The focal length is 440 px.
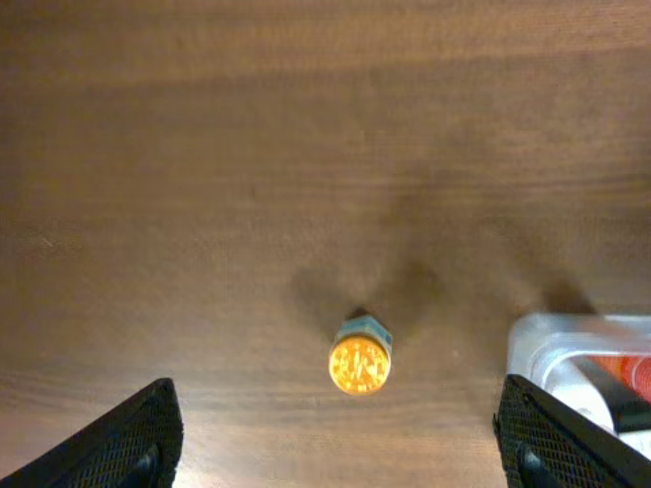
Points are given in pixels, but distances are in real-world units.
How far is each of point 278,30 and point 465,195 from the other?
187mm

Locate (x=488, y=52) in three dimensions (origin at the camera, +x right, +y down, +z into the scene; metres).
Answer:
(0.117, -0.137, 0.309)

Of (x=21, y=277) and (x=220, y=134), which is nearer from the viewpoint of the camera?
(x=220, y=134)

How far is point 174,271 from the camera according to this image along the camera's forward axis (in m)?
0.361

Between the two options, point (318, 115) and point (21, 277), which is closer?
point (318, 115)

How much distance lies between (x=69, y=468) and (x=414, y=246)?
286mm

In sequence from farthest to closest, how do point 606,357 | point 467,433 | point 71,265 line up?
point 71,265
point 467,433
point 606,357

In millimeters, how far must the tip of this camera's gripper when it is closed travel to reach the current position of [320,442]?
283

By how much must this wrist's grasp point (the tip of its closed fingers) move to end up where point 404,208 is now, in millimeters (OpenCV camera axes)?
(57, -61, 232)

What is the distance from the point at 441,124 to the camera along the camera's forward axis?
0.319 metres

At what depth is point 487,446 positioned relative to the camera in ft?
1.071

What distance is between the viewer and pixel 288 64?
1.095ft

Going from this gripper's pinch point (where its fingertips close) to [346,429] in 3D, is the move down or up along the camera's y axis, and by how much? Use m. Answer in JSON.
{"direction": "down", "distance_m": 0.112}

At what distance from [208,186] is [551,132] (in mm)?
259

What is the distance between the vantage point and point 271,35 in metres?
0.334

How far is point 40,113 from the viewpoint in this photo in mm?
370

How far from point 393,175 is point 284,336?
0.495 ft

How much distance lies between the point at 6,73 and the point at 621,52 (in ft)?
1.559

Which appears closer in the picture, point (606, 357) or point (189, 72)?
point (606, 357)

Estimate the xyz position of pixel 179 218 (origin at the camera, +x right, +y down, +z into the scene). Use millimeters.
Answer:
(-116, -20, 357)

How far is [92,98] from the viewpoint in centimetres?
36.1

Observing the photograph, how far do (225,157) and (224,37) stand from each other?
0.301ft

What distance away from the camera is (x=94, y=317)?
1.236 ft

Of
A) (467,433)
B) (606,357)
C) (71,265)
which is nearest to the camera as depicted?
(606,357)

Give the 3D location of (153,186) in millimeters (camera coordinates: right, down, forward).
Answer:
(-138, -46, 359)

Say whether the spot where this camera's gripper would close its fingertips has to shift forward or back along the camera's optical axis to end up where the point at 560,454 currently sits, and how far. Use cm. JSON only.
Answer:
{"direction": "back", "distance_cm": 2.6}

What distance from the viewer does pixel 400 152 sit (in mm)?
326
